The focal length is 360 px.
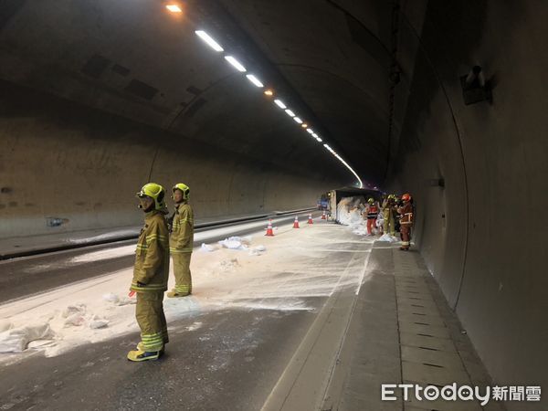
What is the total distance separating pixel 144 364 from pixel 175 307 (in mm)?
1919

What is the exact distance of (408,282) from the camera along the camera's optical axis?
732 cm

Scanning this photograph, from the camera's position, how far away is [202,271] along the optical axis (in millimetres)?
8250

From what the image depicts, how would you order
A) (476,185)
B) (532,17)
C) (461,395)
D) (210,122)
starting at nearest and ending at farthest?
(532,17) < (461,395) < (476,185) < (210,122)

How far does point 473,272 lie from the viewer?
446cm

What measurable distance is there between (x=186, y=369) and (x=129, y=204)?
1447cm

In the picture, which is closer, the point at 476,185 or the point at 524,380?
the point at 524,380

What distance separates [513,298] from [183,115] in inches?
583

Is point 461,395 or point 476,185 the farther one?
point 476,185

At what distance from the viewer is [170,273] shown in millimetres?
7938

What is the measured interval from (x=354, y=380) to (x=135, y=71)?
11.5 meters

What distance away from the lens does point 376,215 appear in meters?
16.0

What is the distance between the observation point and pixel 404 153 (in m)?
13.7

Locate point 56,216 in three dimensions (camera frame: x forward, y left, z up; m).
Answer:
(13.44, 8.10, -0.39)

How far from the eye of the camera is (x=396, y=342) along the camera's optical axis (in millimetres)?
4301

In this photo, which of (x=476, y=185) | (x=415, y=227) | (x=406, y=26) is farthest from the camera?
(x=415, y=227)

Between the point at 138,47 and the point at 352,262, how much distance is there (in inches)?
347

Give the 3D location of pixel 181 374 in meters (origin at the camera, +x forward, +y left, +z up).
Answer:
(3.66, 0.94, -1.72)

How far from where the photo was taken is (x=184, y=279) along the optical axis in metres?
6.35

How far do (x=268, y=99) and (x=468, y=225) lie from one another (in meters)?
12.9

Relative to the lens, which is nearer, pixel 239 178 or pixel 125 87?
pixel 125 87

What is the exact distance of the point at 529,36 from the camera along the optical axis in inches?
95.3

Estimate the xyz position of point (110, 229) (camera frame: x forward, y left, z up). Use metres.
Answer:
(15.64, 7.10, -1.05)
